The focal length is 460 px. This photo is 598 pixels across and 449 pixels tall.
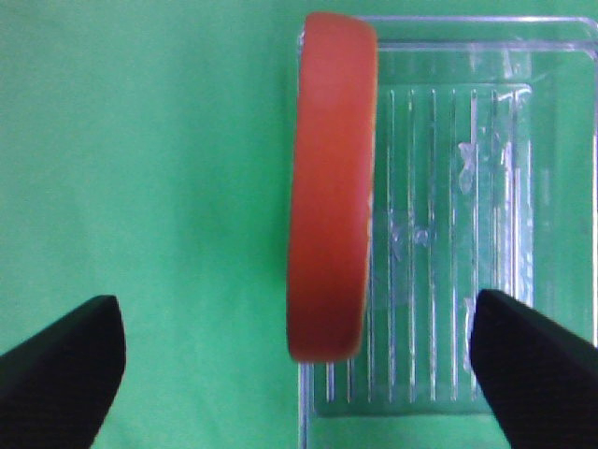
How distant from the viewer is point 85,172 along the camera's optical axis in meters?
0.241

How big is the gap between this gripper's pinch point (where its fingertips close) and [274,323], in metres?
0.128

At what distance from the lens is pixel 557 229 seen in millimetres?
249

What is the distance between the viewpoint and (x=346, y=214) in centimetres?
11.3

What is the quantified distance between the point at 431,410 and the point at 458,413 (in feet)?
0.048

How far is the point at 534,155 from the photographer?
248 mm

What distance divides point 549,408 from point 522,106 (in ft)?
0.642

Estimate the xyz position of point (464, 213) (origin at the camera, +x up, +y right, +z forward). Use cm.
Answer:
(-0.5, 9.0, 24.8)

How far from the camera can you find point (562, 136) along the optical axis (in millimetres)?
245

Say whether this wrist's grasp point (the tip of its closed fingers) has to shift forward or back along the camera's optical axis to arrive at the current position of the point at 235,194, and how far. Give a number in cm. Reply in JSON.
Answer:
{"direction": "forward", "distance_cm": 12.3}

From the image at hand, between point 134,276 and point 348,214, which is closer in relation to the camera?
point 348,214

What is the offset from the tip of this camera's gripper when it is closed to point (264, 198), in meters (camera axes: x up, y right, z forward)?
(0.034, -0.017, 0.123)

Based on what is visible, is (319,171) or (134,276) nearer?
(319,171)

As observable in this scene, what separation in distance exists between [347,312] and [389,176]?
140 mm

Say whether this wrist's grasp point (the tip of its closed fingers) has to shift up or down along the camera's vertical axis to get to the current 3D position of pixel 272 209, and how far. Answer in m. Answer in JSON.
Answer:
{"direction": "up", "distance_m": 0.029}

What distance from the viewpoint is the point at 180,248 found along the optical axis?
0.796 ft

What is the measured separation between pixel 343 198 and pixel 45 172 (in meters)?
0.190

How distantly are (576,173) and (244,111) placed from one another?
0.589ft

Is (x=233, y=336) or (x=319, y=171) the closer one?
(x=319, y=171)

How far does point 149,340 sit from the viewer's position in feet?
0.794

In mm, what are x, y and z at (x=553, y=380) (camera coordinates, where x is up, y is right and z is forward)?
(-33, 48, 88)

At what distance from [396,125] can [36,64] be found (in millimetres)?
189

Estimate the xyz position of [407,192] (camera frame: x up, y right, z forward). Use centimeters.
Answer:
(0.6, 5.9, 24.7)

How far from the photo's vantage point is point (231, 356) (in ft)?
0.799

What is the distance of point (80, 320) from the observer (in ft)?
0.329
